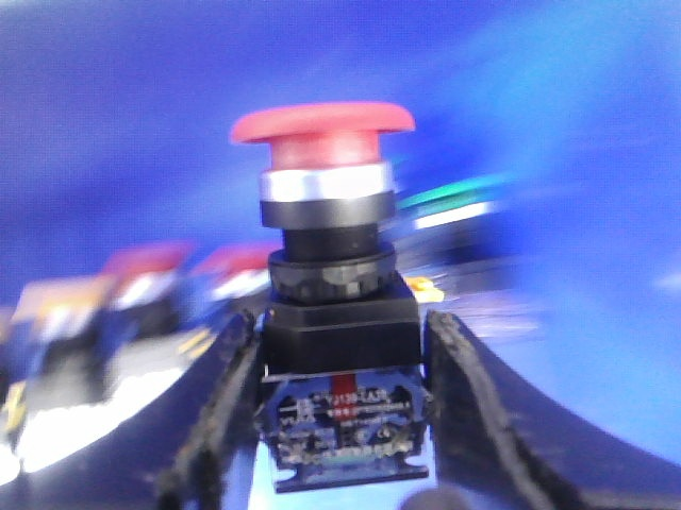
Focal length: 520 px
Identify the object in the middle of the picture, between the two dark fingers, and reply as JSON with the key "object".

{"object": "red mushroom-head push button switch"}

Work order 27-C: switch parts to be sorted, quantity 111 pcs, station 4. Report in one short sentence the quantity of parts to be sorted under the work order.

The work order lists 111 pcs to be sorted.

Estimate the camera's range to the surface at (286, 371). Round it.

roughly 4 inches

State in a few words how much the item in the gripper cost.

Can't tell its price from the photo.

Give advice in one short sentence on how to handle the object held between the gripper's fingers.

Hold it by its black body so that the red cap isn't pressed by accident.

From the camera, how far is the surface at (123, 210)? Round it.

roughly 10 inches

